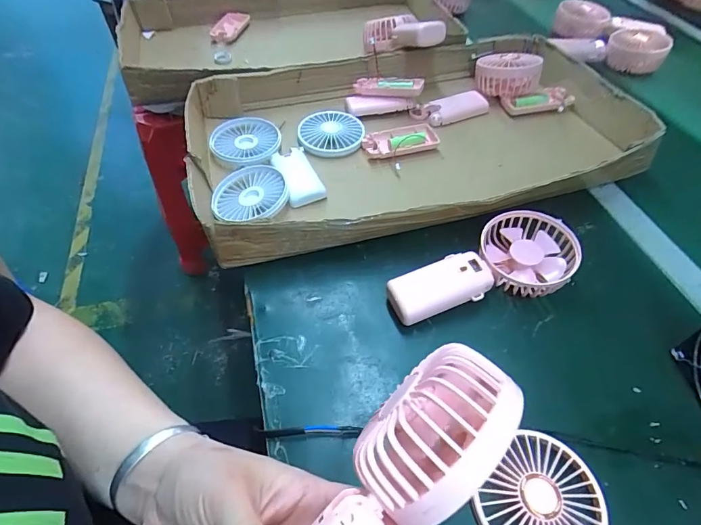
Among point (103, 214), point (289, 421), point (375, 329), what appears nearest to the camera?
point (289, 421)

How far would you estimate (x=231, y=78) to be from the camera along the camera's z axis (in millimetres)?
532

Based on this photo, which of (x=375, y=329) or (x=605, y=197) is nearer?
(x=375, y=329)

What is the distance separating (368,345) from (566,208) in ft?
0.95

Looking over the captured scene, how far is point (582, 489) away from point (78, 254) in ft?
4.71

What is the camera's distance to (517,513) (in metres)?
0.27

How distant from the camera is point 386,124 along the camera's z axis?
1.832 feet

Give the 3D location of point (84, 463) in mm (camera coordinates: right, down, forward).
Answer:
(-163, 123, 251)

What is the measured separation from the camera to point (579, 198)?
1.565ft

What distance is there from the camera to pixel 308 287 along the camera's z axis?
0.40 metres

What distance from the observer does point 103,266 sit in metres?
1.35

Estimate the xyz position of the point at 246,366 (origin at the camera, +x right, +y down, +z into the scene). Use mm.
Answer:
(-293, 293, 1152)

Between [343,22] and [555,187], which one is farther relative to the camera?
[343,22]

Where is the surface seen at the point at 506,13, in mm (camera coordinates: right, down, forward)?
(376, -601, 985)

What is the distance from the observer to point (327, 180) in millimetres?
502

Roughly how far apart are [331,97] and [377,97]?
0.250 feet

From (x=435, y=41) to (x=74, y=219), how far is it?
133.0 cm

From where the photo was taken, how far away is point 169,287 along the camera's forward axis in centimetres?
127.6

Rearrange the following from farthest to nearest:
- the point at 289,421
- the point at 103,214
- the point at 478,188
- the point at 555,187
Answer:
the point at 103,214, the point at 478,188, the point at 555,187, the point at 289,421

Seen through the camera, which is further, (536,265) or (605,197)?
(605,197)

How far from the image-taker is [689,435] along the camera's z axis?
1.039ft

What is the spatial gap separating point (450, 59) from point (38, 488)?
680 mm

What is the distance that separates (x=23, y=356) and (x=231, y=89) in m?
0.39
